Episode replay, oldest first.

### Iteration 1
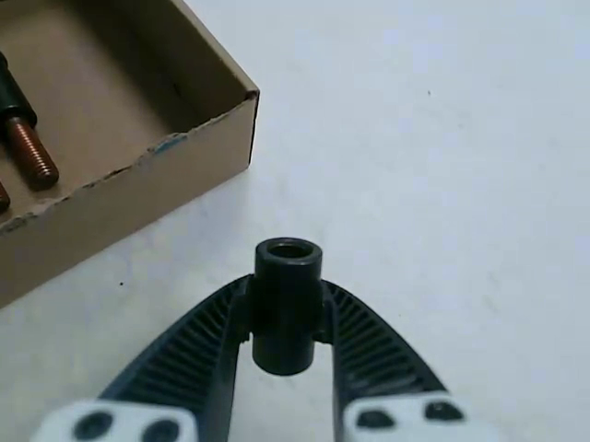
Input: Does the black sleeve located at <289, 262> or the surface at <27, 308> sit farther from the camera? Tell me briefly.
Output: the surface at <27, 308>

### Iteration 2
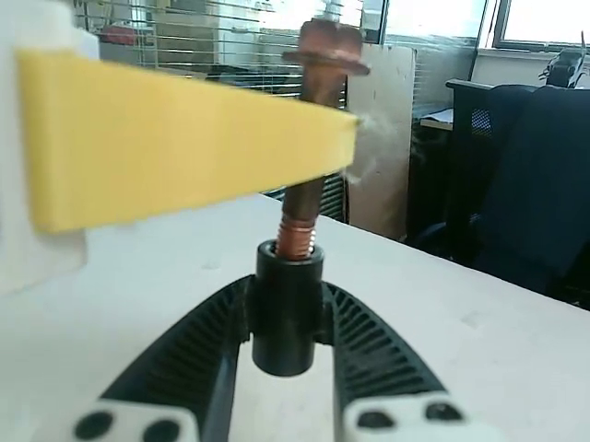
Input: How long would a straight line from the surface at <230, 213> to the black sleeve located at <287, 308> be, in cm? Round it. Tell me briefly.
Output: I'd say 49 centimeters.
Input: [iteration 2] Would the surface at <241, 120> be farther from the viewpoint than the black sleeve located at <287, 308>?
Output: no
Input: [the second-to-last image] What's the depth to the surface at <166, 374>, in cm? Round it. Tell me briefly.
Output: It's about 9 centimeters away.
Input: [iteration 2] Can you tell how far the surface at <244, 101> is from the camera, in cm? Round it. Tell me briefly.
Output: Approximately 8 centimeters.
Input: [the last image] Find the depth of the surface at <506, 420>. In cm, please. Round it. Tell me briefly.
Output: About 29 centimeters from the camera.
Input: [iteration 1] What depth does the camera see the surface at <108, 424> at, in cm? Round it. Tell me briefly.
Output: The surface at <108, 424> sits about 7 centimeters away.
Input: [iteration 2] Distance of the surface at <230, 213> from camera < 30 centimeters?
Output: no
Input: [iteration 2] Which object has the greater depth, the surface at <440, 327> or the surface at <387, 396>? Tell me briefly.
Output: The farther one is the surface at <440, 327>.
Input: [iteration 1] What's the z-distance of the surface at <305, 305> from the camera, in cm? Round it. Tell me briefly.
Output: Roughly 12 centimeters.
